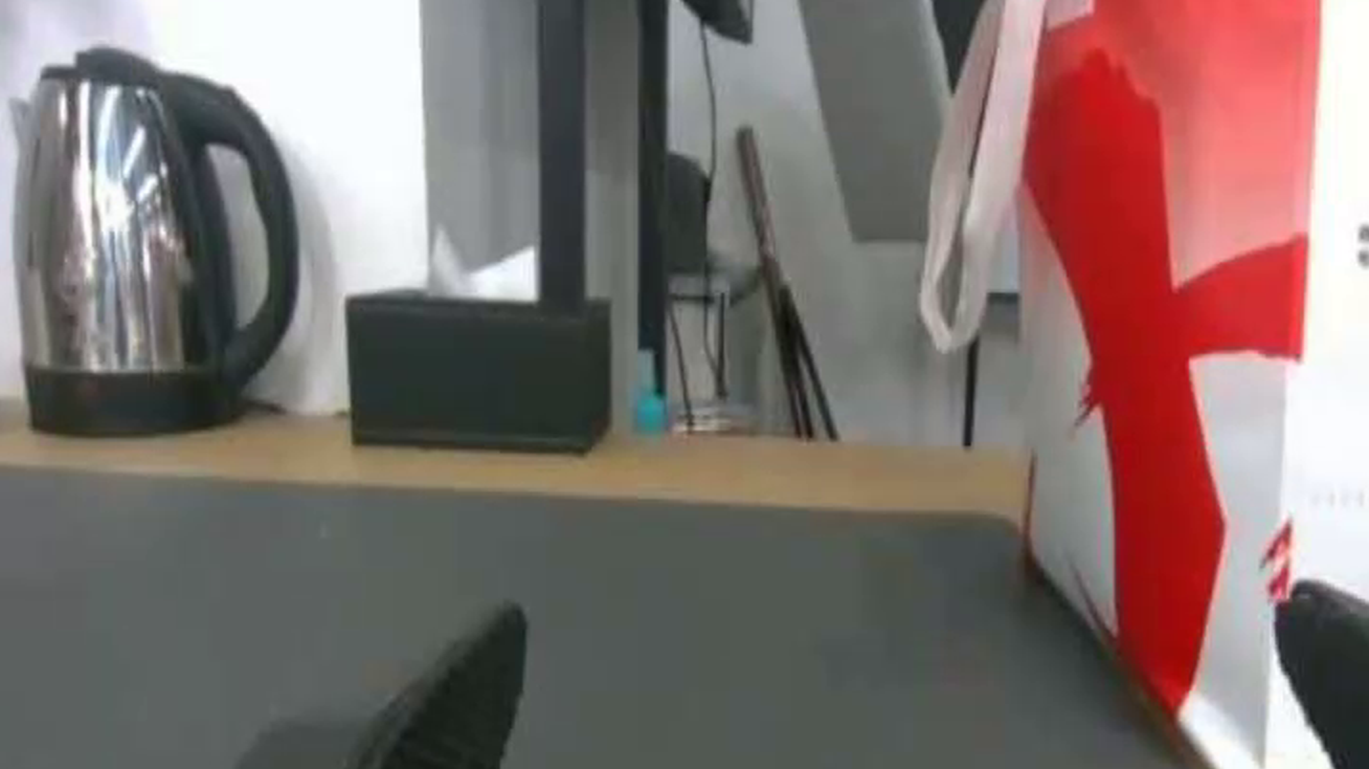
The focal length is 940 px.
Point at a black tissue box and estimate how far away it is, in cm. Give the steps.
Position in the image: (448, 372)
Opposite edges: (348, 366), (610, 378)
Size in pixels = sqrt((610 - 348)**2 + (378 - 366)**2) = 262 px
Physical size ~ 21.6 cm
Distance from the camera = focal length * physical size / size in pixels = 940 * 21.6 / 262 = 77.5 cm
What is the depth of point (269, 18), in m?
0.847
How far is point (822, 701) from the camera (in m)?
0.405
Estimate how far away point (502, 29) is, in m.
1.014
